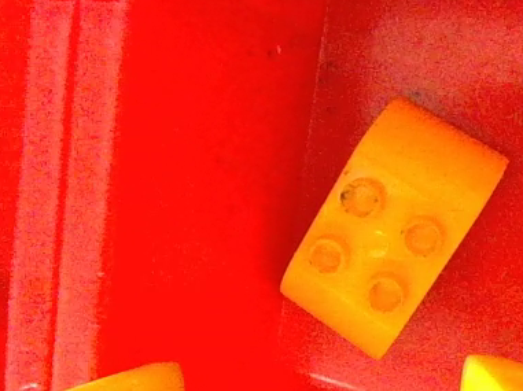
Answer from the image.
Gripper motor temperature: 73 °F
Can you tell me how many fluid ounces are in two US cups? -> There are 16 US fluid ounces in two US cups.
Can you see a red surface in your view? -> Yes, there is a red surface in view.
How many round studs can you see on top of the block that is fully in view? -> There are four round studs on it.
Measure the width of the yellow brick at (391,224) from the image. Use centimetres. -> 3.0
How far away does the yellow brick at (391,224) sit from the point where this was shot, in centimetres? -> 12.2
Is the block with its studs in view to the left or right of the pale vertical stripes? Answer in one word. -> Right
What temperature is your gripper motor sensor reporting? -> My gripper motor sensor is reporting 73 °F.
What size is the yellow brick at (391,224) along its longest edge, in centimetres? -> 5.5
